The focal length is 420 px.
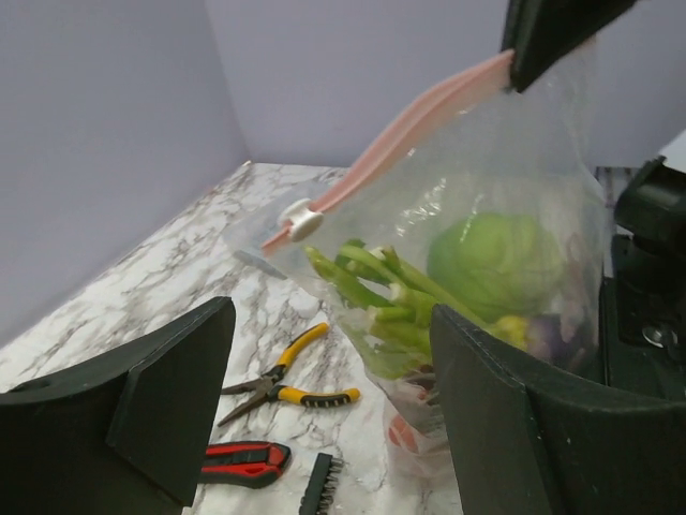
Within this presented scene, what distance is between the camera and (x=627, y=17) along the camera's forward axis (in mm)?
591

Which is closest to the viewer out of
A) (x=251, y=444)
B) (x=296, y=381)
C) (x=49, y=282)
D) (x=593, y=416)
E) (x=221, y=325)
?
(x=593, y=416)

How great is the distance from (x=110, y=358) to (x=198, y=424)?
37mm

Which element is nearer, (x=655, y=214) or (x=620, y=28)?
(x=655, y=214)

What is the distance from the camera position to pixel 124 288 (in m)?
0.655

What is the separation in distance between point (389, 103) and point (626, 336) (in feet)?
1.865

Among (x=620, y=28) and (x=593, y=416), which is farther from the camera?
(x=620, y=28)

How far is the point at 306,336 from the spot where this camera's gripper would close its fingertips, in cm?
35.7

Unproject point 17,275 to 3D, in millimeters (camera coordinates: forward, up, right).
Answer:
(594, -18, -470)

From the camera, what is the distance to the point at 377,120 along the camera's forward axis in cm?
83.4

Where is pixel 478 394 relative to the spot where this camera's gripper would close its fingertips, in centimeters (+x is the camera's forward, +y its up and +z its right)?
(-5.4, -1.1, 3.7)

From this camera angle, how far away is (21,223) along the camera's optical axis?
1.936 ft

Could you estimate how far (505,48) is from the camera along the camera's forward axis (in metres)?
0.212

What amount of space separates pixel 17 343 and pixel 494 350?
2.303 ft

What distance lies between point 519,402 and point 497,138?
18.6cm

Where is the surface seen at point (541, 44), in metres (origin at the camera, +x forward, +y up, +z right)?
(0.208, 0.109, 0.098)

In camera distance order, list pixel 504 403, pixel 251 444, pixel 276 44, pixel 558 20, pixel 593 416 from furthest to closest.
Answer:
1. pixel 276 44
2. pixel 251 444
3. pixel 558 20
4. pixel 504 403
5. pixel 593 416

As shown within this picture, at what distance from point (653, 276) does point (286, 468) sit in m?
0.439

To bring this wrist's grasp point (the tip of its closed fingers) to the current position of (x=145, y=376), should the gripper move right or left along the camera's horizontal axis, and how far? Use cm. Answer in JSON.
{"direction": "left", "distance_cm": 3.5}

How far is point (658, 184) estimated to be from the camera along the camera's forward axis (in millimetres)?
417

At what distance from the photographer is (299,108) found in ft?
2.918

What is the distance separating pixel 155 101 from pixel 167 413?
0.800 meters

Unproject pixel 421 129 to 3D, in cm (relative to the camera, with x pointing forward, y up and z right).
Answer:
(18.7, 6.0, 3.4)

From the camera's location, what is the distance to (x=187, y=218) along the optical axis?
81.3 cm

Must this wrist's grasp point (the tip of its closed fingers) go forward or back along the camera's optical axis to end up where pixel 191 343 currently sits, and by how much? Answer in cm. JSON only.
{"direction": "back", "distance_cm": 3.8}

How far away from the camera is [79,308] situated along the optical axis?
0.629 m

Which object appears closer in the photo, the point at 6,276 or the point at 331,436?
the point at 331,436
